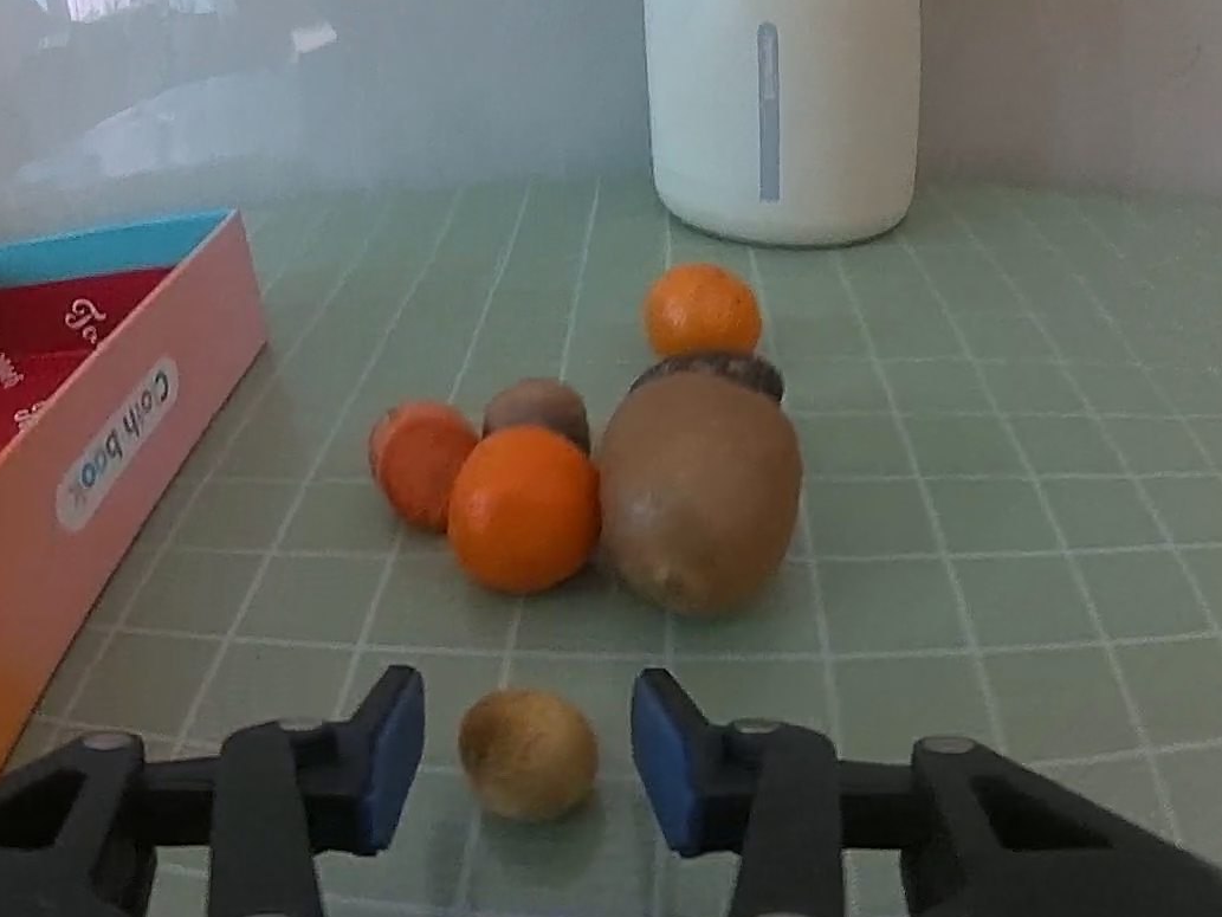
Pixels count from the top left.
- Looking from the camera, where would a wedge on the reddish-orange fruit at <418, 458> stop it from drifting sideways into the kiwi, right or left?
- Right.
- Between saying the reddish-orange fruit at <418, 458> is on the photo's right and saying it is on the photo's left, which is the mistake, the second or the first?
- The first.
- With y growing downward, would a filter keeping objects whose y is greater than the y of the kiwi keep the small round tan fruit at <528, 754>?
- Yes.
